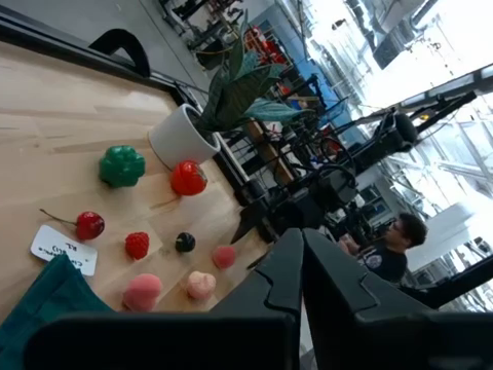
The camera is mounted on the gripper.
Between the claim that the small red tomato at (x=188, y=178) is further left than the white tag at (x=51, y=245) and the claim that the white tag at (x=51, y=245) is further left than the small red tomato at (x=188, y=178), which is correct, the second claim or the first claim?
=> the second claim
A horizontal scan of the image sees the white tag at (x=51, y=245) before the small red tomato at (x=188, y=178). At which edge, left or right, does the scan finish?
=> right
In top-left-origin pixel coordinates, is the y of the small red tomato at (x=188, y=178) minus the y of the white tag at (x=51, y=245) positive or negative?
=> negative
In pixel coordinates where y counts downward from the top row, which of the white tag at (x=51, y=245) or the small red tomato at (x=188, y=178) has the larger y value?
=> the white tag
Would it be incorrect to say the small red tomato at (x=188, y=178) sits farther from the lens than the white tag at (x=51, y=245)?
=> no
